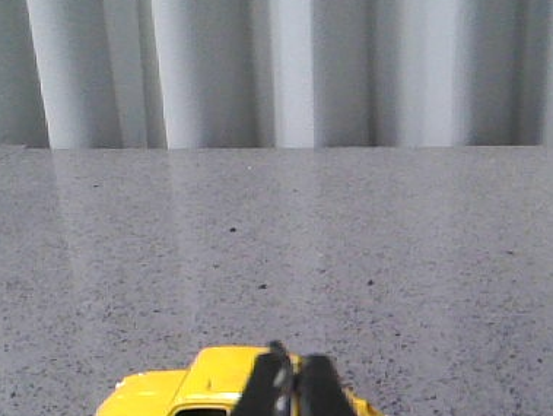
In the comparison between the spot at (329,107) and the spot at (190,342), the closer to the camera is the spot at (190,342).
In camera coordinates, the spot at (161,48) has a depth of 67.2 cm.
Seen from the camera, the spot at (406,193) lies at a depth of 52.3 cm.
